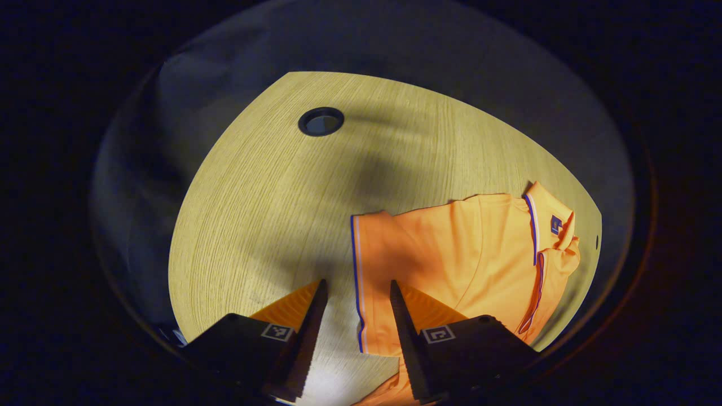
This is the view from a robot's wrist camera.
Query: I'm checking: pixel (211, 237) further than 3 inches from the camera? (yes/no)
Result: yes
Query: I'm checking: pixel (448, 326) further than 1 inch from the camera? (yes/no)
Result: yes
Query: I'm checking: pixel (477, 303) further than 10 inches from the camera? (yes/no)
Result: no
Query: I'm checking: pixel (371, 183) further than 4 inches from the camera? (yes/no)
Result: yes
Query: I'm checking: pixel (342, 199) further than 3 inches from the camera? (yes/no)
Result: yes
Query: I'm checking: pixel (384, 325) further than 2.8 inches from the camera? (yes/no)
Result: yes
